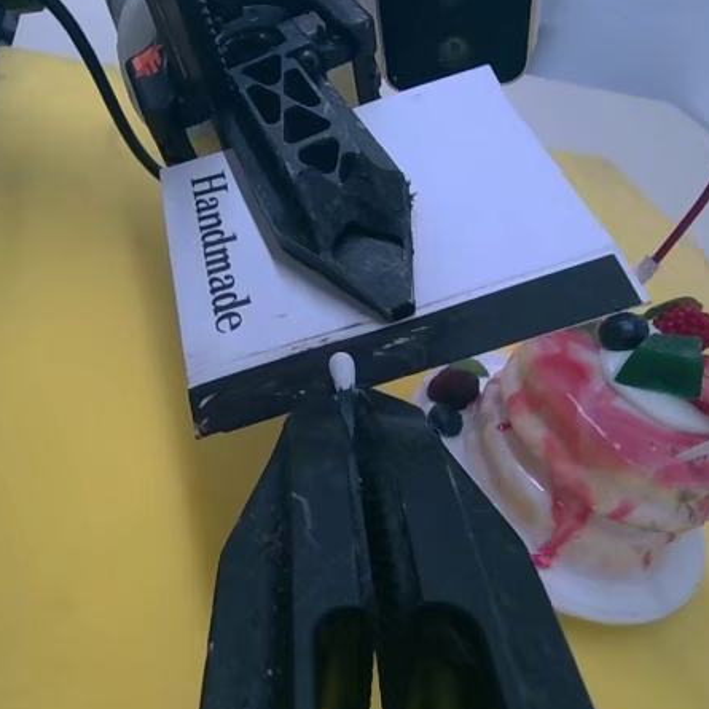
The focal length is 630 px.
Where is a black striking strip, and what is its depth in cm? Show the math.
Location: (580, 293)
Endpoints: (192, 414), (627, 278)
Apparent size = sqrt((627 - 192)**2 + (414 - 278)**2) = 456 px
Physical size ~ 8.1 cm
Depth = focal length * physical size / apparent size = 630 * 8.1 / 456 = 11.2 cm
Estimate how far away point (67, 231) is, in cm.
26.7
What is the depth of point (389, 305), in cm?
11.0
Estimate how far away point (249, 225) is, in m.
0.13
